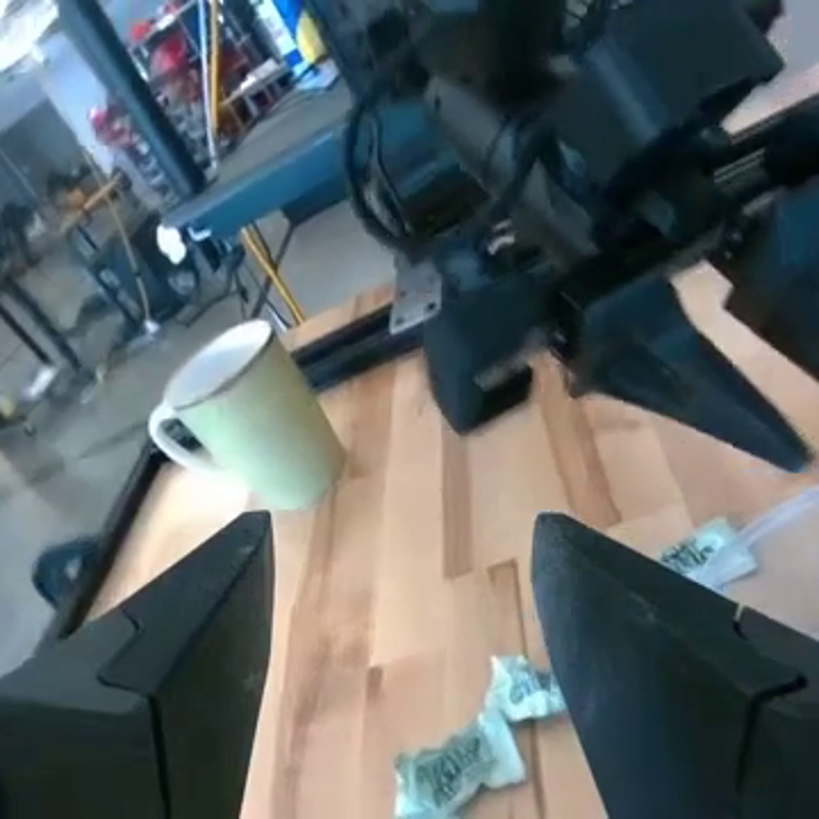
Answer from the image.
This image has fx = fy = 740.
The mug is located 15 in from the end effector's fingertips.
